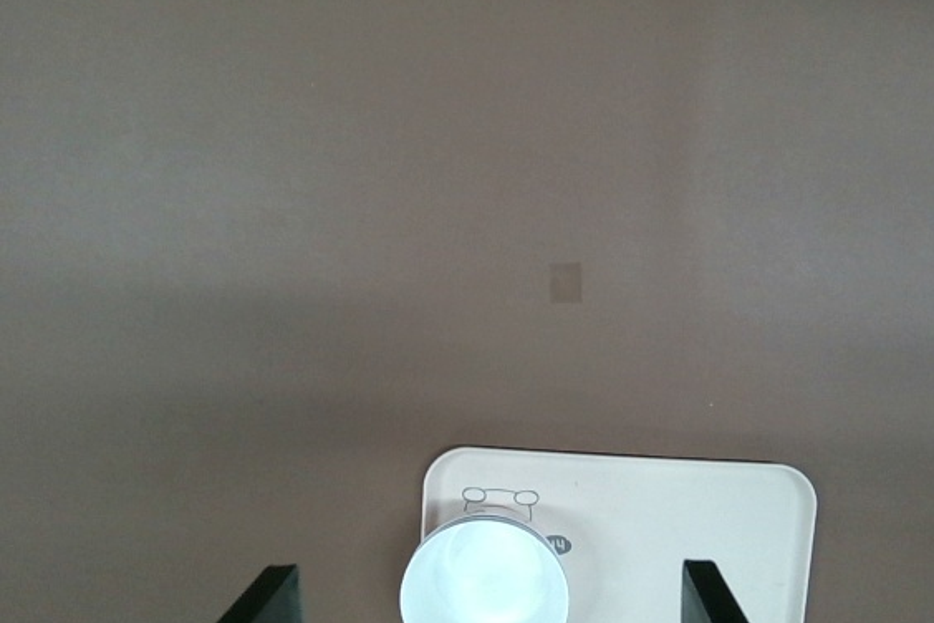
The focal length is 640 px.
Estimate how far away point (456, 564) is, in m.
0.49
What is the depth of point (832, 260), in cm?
48.7
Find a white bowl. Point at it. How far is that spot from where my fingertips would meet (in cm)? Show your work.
Where the fingertips would meet: at (494, 574), depth: about 16.4 cm
White bowl: at (484, 585), depth: about 49.1 cm
Ahead = object depth - fingertip depth = 49.1 - 16.4 = 32.7 cm
Right of the fingertips: about -2.9 cm
Down from the fingertips: about 13.2 cm
Distance = sqrt(ahead^2 + right^2 + down^2) = sqrt(32.7^2 + (-2.9)^2 + 13.2^2) = 35.4 cm
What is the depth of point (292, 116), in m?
0.47
